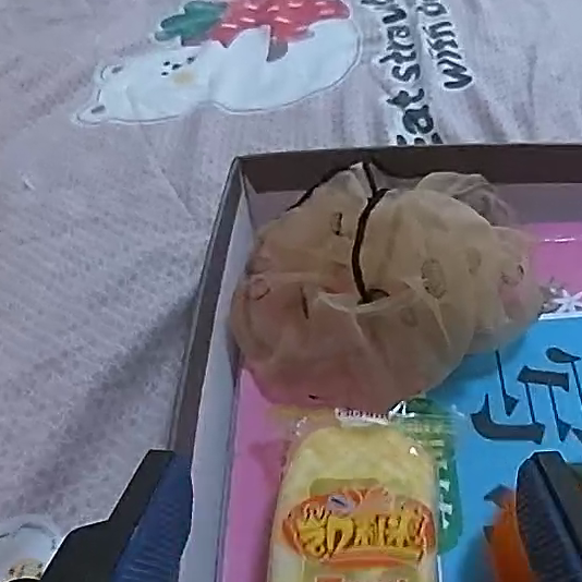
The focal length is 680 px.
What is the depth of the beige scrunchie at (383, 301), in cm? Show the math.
Actual size: about 6.9 cm
Opposite edges: (316, 189), (438, 385)
Size in pixels = sqrt((438 - 316)^2 + (385 - 189)^2) = 231 px
Depth = focal length * actual size / size in pixels = 680 * 6.9 / 231 = 20.3 cm
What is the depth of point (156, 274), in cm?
24.1
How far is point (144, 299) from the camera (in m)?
0.233
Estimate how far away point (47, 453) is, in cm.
18.8
